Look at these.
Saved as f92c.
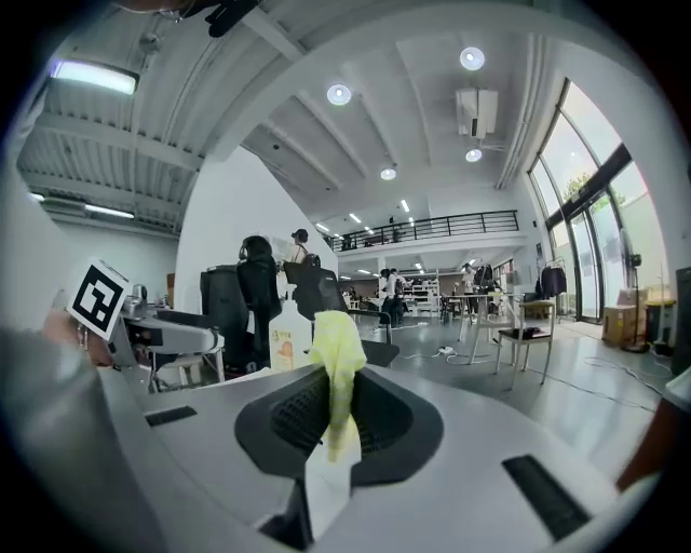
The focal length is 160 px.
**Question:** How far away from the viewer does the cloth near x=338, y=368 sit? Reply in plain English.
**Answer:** Somewhere near 0.09m.

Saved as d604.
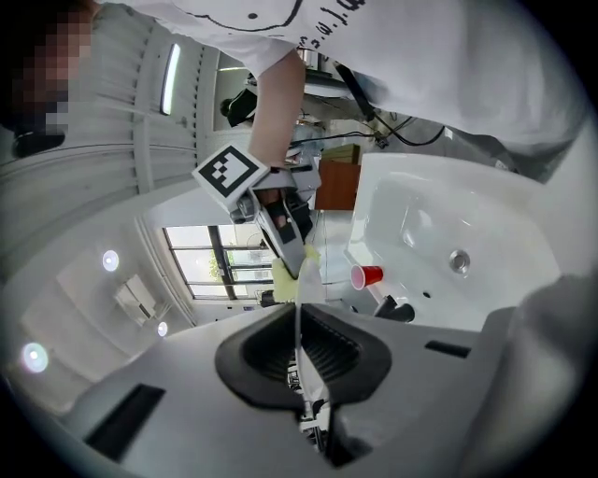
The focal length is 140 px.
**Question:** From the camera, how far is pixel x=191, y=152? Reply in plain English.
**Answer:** Roughly 2.43m.

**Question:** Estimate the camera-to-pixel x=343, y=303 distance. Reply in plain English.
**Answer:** 1.53m from the camera.

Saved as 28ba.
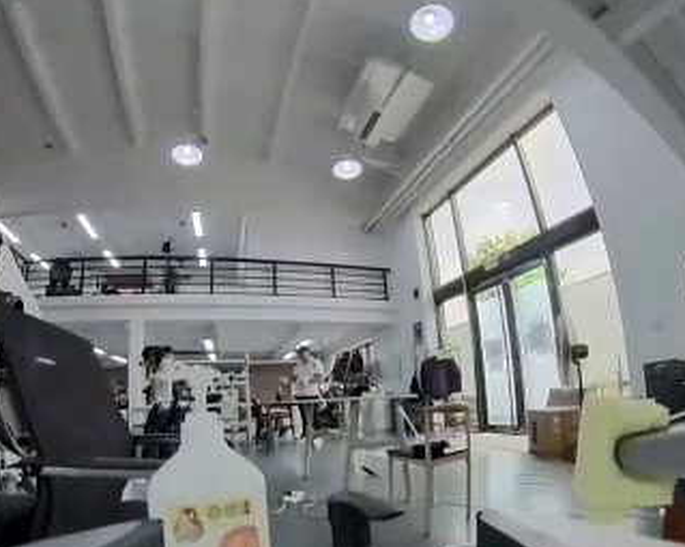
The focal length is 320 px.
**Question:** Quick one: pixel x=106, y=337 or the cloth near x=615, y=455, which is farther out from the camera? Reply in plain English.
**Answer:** Looks like pixel x=106, y=337.

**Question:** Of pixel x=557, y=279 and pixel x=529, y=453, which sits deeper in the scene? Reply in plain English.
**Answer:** Pixel x=557, y=279 sits farther back.

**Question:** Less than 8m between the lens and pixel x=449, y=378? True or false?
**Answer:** true

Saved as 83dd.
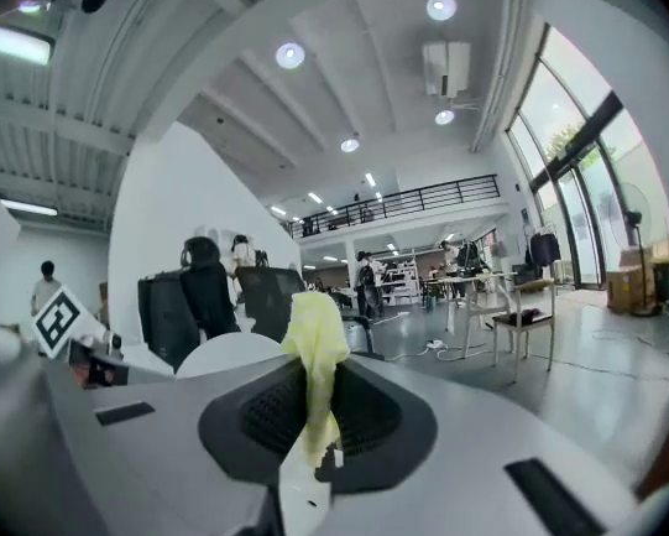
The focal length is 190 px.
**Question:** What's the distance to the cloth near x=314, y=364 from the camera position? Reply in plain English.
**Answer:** Estimated at 0.09m.

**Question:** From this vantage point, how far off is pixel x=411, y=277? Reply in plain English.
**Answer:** Close to 5.36m.

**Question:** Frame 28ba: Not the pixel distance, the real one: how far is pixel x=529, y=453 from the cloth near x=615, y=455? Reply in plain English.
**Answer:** It's about 3.79m.

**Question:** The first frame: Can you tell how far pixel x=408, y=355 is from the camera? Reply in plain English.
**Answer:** Its depth is about 1.92m.

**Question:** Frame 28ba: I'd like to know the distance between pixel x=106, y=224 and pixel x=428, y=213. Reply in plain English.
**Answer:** Somewhere around 6.20m.

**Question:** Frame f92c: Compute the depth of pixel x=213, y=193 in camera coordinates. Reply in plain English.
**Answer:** 1.44m, roughly.

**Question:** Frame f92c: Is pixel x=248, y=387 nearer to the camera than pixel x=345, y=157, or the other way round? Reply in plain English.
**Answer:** Pixel x=248, y=387 sits closer.

